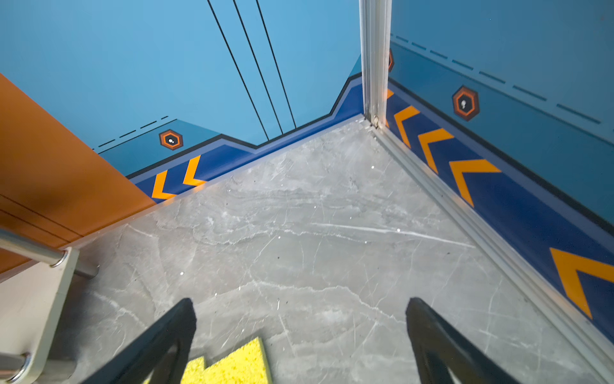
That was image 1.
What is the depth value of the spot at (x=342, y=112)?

~21.1 in

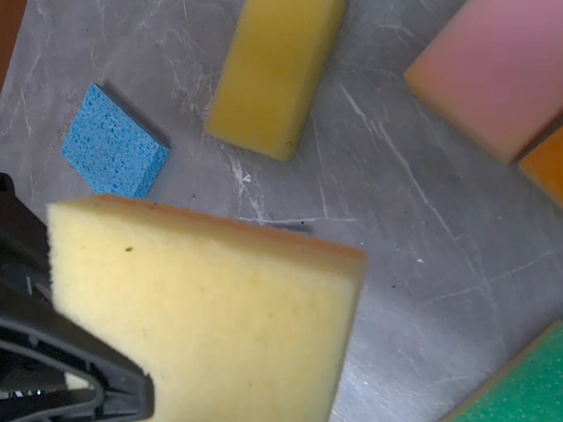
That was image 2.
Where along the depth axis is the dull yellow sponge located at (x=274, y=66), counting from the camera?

~11.8 in

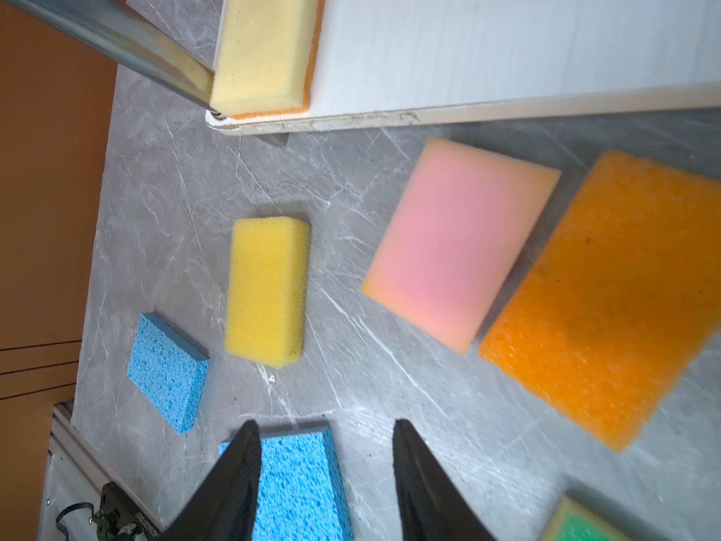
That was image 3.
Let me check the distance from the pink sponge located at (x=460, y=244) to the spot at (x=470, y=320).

~1.5 in

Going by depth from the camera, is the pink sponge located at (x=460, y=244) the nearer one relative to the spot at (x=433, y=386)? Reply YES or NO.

YES

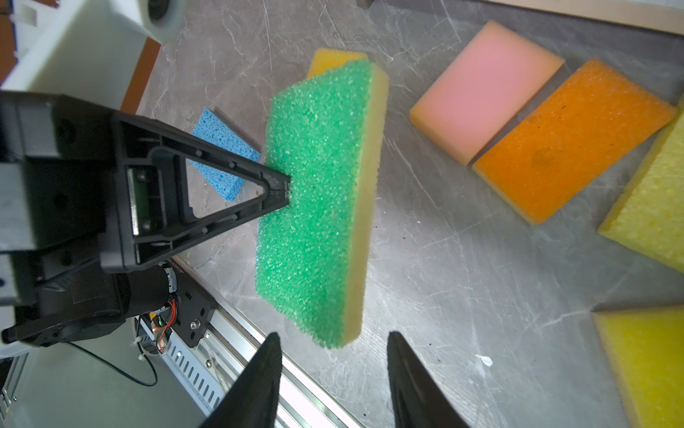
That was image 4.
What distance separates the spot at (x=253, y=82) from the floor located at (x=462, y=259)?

~13.6 in

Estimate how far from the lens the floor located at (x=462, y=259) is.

~9.0 in

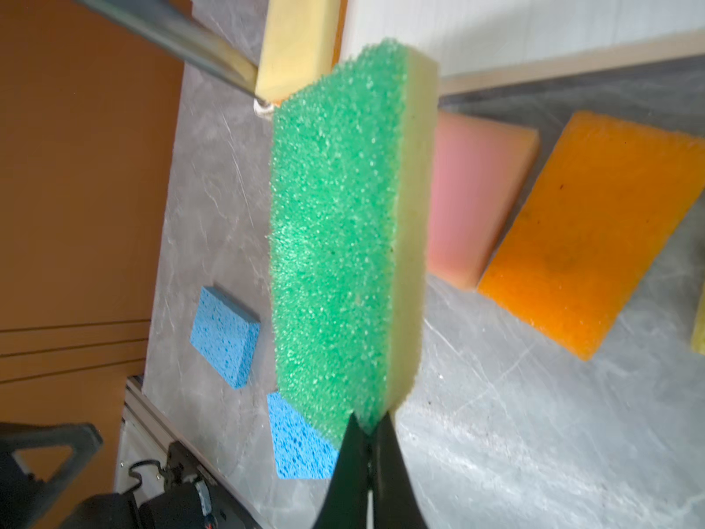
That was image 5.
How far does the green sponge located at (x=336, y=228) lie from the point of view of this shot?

~3.9 in

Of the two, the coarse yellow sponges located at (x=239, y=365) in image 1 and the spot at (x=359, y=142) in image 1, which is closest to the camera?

The coarse yellow sponges located at (x=239, y=365) in image 1

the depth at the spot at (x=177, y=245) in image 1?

~16.6 in

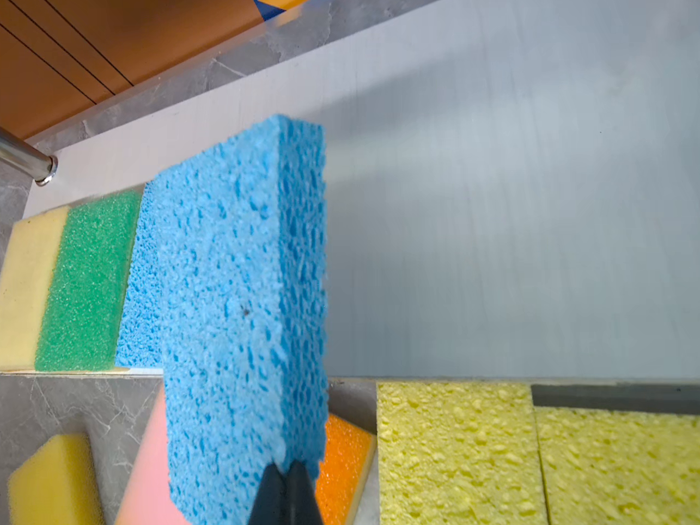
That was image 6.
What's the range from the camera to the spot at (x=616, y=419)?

~7.3 in

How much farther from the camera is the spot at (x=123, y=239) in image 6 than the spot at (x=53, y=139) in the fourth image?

5.7 in

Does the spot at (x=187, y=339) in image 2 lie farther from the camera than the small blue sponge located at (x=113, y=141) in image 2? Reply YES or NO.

NO

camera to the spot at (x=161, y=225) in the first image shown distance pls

~18.3 in

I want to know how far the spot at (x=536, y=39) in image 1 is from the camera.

~8.2 in

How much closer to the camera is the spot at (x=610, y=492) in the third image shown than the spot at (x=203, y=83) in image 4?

8.7 in

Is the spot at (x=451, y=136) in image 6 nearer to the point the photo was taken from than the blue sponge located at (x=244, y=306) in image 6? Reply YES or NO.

NO

